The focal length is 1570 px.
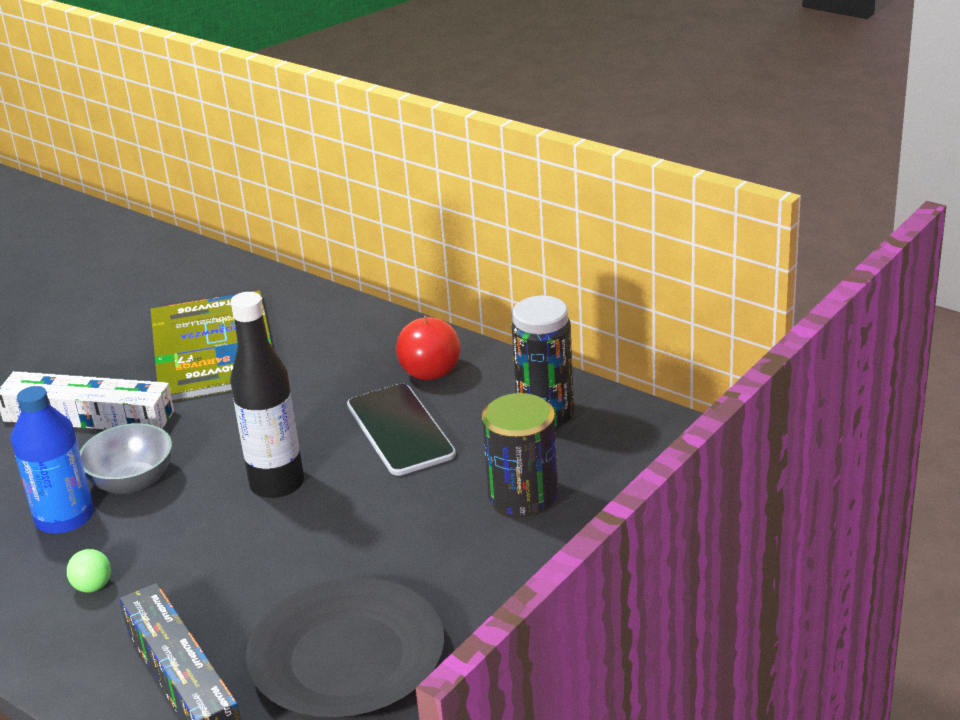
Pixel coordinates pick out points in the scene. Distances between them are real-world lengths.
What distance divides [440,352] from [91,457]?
1.340ft

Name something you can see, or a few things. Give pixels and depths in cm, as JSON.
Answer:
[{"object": "can", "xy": [520, 454], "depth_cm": 158.7}]

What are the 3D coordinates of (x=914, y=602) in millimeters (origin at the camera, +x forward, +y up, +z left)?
(2399, -370, -663)

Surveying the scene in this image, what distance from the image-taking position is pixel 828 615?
60.67 inches

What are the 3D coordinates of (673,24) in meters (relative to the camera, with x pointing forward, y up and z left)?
(4.405, 0.940, -0.542)

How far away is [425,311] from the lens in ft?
6.774

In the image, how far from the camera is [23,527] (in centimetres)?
167.4

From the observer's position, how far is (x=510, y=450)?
5.200 ft

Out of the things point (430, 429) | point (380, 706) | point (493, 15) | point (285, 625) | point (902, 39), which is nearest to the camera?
point (380, 706)

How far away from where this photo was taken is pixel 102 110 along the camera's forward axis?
2.297 meters

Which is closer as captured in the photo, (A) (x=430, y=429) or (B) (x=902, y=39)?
(A) (x=430, y=429)

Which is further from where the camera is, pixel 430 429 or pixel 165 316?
pixel 165 316

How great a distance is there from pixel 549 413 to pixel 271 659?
1.218ft

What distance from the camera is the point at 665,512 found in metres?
1.164

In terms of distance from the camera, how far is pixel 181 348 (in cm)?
193.2

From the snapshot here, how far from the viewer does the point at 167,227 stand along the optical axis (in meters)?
2.225

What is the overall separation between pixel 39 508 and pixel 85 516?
0.163 feet

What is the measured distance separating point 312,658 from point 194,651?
0.112m
